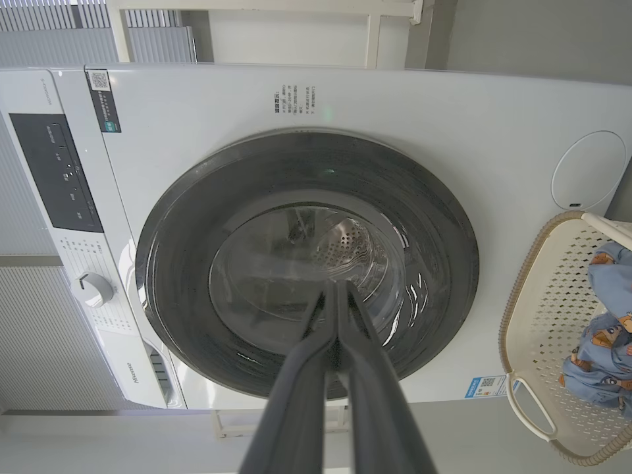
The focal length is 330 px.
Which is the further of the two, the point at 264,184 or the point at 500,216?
the point at 500,216

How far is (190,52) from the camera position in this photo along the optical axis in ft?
3.64

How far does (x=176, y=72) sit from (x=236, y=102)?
0.07m

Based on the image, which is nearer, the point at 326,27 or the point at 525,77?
the point at 525,77

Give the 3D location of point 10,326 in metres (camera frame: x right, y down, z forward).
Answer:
(-1.779, 0.519, 1.862)

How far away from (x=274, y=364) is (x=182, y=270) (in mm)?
235

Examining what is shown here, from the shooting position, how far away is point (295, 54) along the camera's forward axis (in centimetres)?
114.0

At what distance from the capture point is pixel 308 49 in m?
1.13

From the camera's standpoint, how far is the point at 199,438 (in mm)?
2122

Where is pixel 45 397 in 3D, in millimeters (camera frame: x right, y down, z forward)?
(-1886, 1117, 2226)

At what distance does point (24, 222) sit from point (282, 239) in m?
1.57

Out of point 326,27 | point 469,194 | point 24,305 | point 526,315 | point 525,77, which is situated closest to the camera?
point 525,77

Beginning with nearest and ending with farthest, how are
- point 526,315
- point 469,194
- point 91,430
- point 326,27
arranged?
point 469,194, point 526,315, point 326,27, point 91,430

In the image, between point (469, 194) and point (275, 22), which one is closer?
point (469, 194)

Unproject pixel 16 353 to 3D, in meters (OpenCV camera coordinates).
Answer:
(-1.868, 0.728, 1.990)

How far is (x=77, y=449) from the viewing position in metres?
2.09

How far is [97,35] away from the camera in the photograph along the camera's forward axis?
1030 mm

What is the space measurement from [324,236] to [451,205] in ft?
0.62

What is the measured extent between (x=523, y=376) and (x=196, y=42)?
1.32m

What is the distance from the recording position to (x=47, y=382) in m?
2.13

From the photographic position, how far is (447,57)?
0.96 metres

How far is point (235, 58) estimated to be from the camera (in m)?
1.15

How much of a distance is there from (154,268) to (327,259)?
0.812ft
